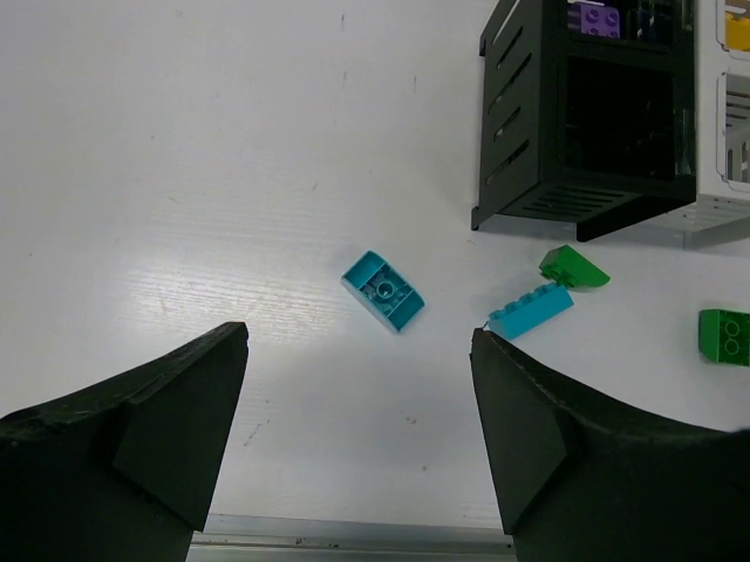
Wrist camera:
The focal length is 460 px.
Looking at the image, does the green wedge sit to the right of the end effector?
Yep.
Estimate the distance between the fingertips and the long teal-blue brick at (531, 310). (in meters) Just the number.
0.258
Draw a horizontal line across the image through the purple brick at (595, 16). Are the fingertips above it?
Nope.
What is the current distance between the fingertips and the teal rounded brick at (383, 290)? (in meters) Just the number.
0.214
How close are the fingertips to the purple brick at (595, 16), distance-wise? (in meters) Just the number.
0.342
